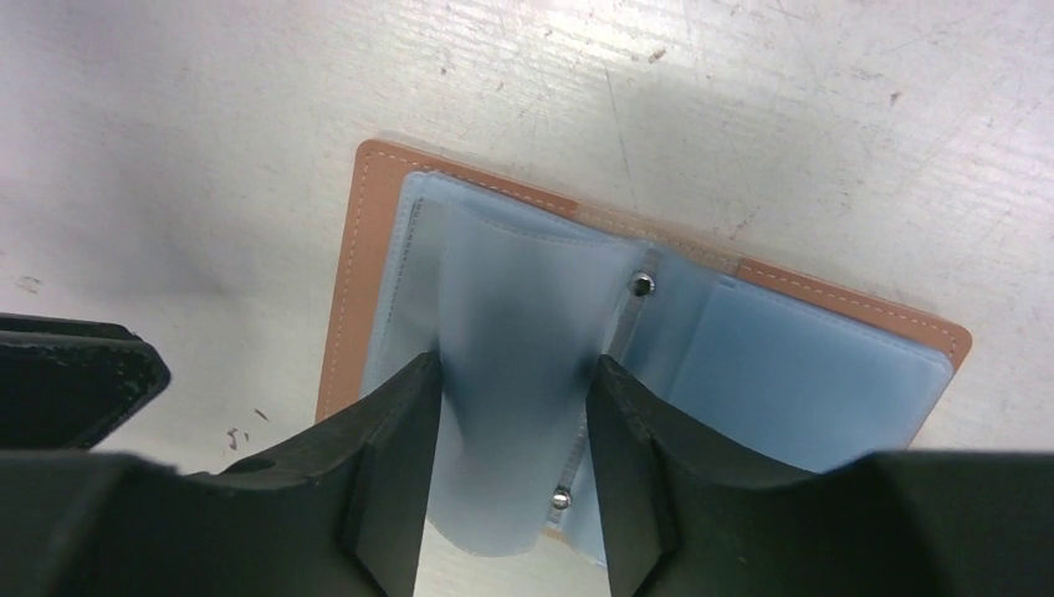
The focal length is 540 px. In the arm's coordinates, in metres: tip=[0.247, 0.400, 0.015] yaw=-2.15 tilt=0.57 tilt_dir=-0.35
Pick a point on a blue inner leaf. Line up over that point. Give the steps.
Blue inner leaf: at (516, 311)
Spot straight below the gripper: (511, 363)
Gap right in the picture: about 0.002 m
Gap up in the picture: about 0.018 m
Picture right, in the arm's axes = (cos(yaw), sin(yaw)) = (cos(-2.15), sin(-2.15)) = (-0.547, -0.837)
Picture up, in the arm's axes = (-sin(yaw), cos(yaw)) = (0.837, -0.547)
Move = gap right * picture right + gap up * picture up = 0.002 * (-0.547, -0.837) + 0.018 * (0.837, -0.547) = (0.014, -0.012) m
New position = tip + move = (0.247, 0.400) + (0.014, -0.012) = (0.261, 0.388) m
Length of the move = sqrt(0.014^2 + (-0.012)^2) = 0.018 m
Lined up to begin with (within 0.02 m)? 0.018 < 0.02, so yes
